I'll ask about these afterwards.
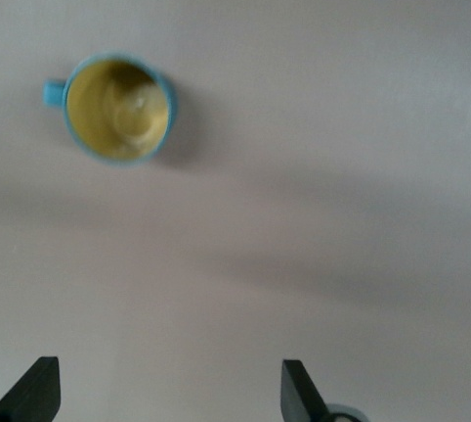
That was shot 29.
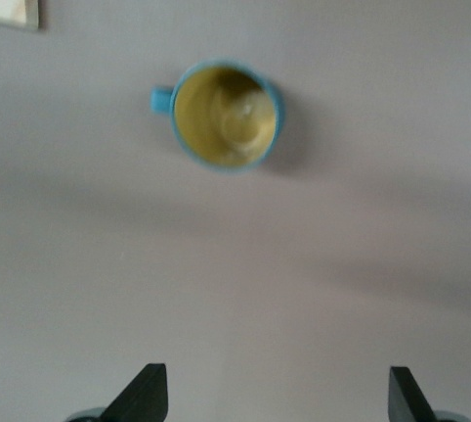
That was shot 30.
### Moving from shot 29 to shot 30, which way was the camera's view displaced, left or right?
left

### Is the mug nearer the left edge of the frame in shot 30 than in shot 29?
no

